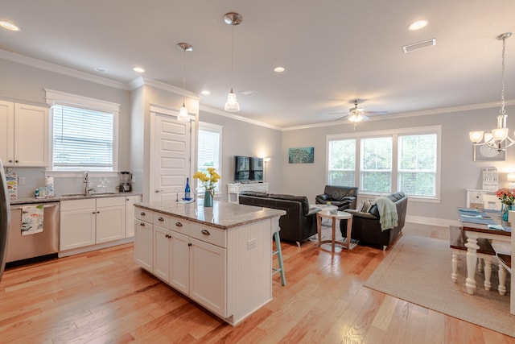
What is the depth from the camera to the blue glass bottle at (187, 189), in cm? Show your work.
Opposite edges: (186, 177), (188, 200)
True size across the line of sight: about 31.5 cm
Size in the image = sqrt((188 - 186)^2 + (200 - 177)^2) = 23 px
Focal length: about 240 px
Depth = focal length * true size / size in the image = 240 * 31.5 / 23 = 328.7 cm
